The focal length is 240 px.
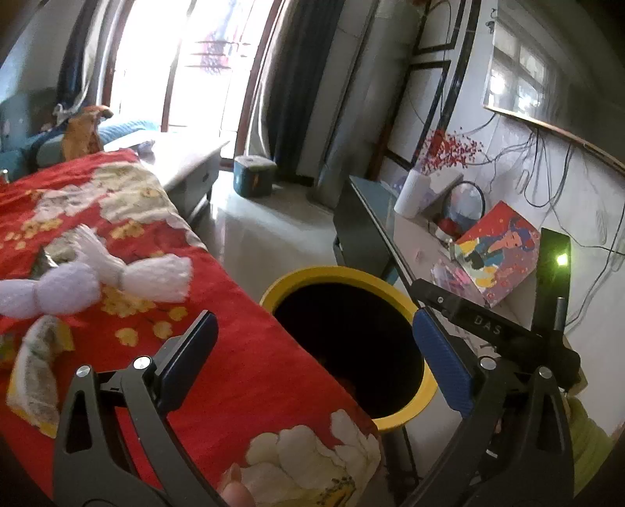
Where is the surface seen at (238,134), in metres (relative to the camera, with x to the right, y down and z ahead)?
(-0.665, -1.029, 1.925)

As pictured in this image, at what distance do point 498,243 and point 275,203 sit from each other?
1.422 meters

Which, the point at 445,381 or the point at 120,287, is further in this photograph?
the point at 120,287

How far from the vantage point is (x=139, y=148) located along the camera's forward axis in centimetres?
84.5

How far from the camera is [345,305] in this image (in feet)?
1.341

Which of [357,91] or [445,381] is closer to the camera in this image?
[445,381]

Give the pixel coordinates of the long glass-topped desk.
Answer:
[413, 234]

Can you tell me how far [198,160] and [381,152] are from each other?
1.308 m

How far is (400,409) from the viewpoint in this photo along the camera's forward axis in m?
0.233

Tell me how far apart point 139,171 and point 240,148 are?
1832 millimetres

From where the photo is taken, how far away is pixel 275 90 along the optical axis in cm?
146.2

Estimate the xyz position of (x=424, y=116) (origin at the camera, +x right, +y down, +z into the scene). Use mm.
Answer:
(695, -815, 1208)

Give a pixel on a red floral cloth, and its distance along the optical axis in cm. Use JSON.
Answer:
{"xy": [242, 374], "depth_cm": 15.3}

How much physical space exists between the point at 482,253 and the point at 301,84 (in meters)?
1.617

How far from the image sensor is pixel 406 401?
0.255m

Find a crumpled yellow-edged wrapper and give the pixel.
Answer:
(37, 374)

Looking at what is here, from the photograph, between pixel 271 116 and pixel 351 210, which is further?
pixel 271 116

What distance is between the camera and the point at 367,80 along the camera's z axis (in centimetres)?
129.0

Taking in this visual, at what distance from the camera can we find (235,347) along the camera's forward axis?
6.77 inches

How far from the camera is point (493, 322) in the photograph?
0.122 meters
